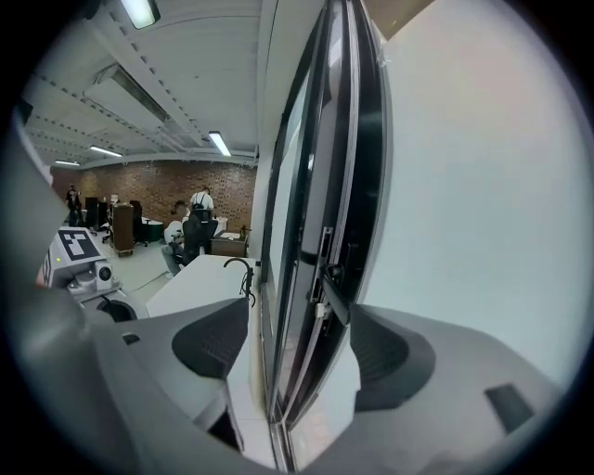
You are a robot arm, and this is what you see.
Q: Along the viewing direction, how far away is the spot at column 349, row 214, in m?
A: That's 0.23 metres.
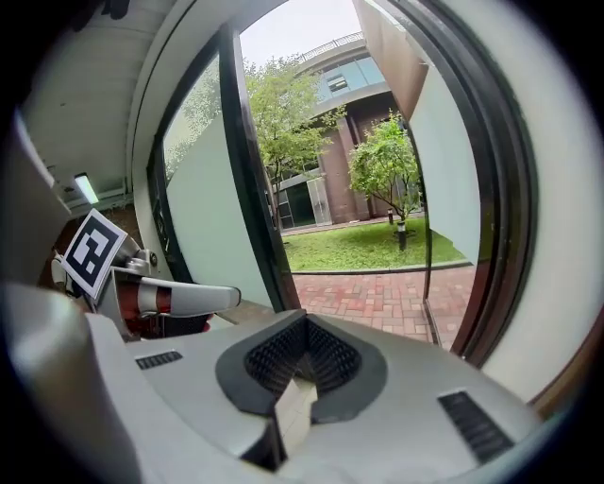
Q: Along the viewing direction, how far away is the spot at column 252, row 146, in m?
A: That's 0.51 metres.
